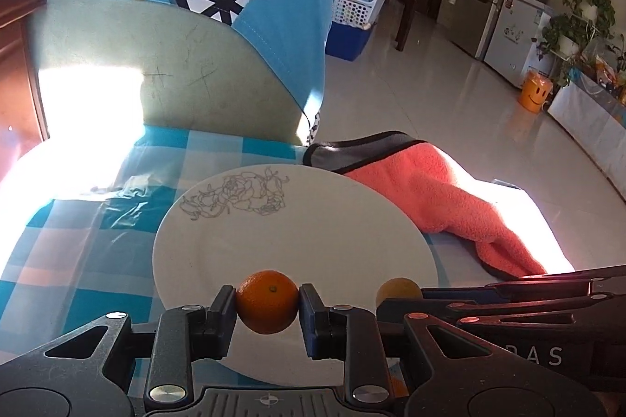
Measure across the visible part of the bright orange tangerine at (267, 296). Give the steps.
Real size ≈ 2.7 cm
Endpoints: (267, 270), (267, 334)
Apparent size = 334 - 270 = 64 px
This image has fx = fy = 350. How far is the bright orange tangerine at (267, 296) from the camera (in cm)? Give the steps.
Depth = focal length × real size / apparent size = 350 × 2.7 / 64 = 14.8 cm
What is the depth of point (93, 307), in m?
0.20
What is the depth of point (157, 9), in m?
0.27
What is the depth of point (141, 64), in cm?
31.0
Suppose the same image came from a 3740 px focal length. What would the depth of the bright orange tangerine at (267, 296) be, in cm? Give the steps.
Depth = focal length × real size / apparent size = 3740 × 2.7 / 64 = 157.8 cm
